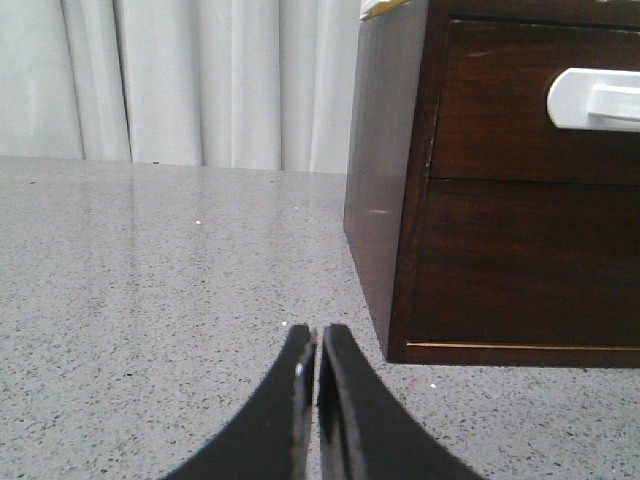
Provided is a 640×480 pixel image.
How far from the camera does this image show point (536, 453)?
0.239m

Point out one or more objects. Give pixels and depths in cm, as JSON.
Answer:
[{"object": "drawer", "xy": [500, 120], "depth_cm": 25.7}, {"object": "white handle", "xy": [595, 100], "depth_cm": 24.7}]

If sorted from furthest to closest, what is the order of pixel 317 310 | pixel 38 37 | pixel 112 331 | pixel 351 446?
pixel 38 37
pixel 317 310
pixel 112 331
pixel 351 446

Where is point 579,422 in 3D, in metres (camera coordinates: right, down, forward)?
(0.135, 0.106, 0.260)

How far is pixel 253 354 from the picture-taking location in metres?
0.301

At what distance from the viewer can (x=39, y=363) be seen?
0.282 metres

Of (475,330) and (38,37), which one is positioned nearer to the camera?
(475,330)

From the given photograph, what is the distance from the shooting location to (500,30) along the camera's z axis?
24.3 centimetres

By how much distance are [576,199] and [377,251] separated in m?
0.122

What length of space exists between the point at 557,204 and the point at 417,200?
7.8 cm

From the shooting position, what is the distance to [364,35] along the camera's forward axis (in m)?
0.411

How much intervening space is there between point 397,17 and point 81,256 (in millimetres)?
318

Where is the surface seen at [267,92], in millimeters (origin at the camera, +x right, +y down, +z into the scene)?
(-76, -184, 710)

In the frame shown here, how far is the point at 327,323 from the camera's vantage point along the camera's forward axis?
339 millimetres

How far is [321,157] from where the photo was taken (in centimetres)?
75.5

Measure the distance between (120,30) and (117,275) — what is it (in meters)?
0.441

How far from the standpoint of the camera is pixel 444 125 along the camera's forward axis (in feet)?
0.840

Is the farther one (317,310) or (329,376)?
(317,310)
